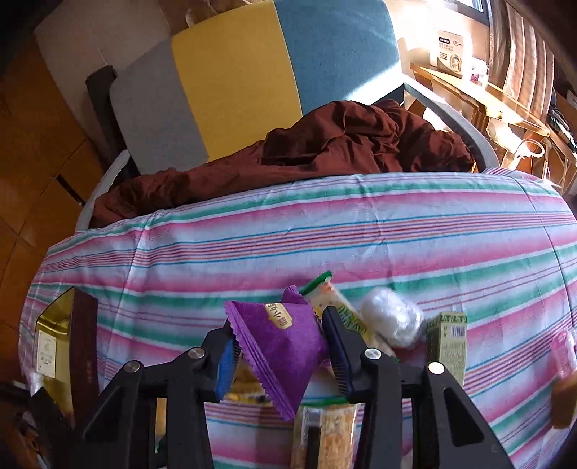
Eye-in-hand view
* **the surface at 219,319 distance from viewpoint:** 22 cm
* **closer to viewer the surface at 456,353 vs the surface at 104,264:** the surface at 456,353
* **the surface at 219,305 distance to camera:** 23 cm
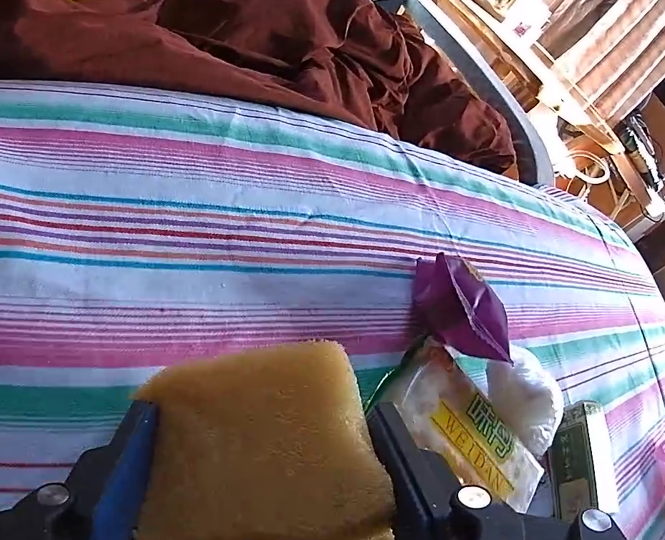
* **the surface at 493,167 distance from viewpoint:** 52 cm
* **closer to viewer the surface at 393,423 vs the surface at 475,537:** the surface at 475,537
* **the surface at 429,378 distance to camera:** 18 cm
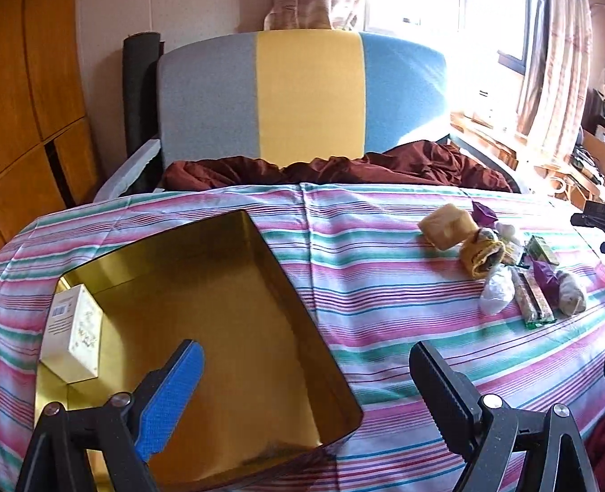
* **the surface at 459,64 distance from viewpoint:** 101 cm
* **closer to viewer the surface at 249,386 vs the surface at 387,155:** the surface at 249,386
* **the surface at 147,308 distance to camera:** 28 cm
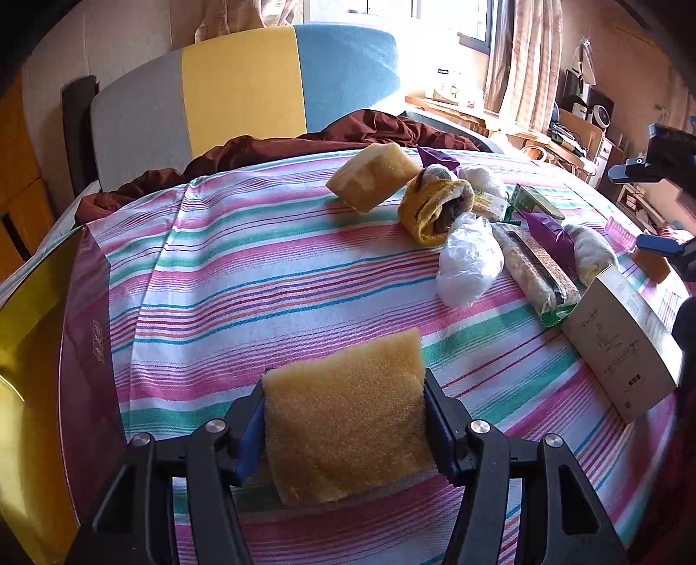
* **the surface at 153,201 distance from viewpoint:** 27 cm
* **closer to viewer the surface at 367,83 vs the surface at 307,150:** the surface at 307,150
* **the surface at 314,291 distance to camera:** 17 cm
